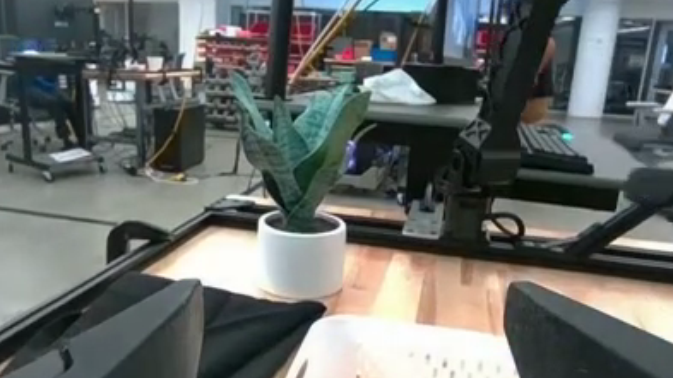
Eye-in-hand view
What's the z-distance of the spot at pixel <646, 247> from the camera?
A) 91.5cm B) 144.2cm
A)
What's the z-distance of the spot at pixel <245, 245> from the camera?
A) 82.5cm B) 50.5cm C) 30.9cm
A)
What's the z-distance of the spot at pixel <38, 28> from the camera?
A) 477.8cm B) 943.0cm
A)
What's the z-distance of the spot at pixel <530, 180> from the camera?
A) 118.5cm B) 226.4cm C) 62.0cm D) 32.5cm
A)
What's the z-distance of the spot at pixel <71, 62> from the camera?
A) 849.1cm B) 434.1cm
B)
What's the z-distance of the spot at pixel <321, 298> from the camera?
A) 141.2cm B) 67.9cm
B)
